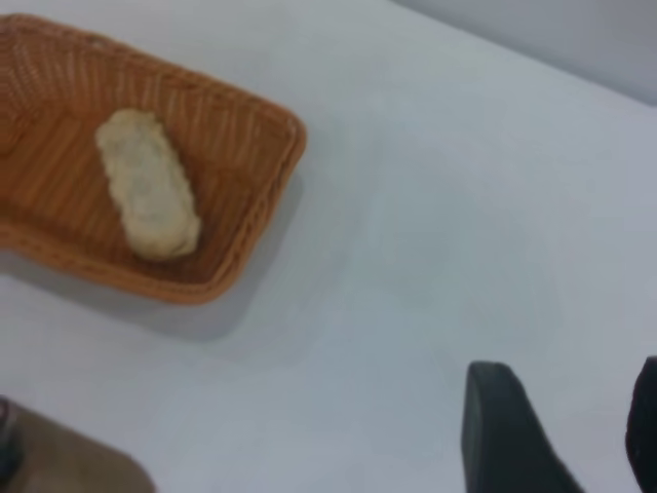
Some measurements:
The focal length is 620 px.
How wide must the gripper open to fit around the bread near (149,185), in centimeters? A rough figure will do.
6cm
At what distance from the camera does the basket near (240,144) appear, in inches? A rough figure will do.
22in
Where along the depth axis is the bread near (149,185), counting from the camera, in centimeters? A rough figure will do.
52cm
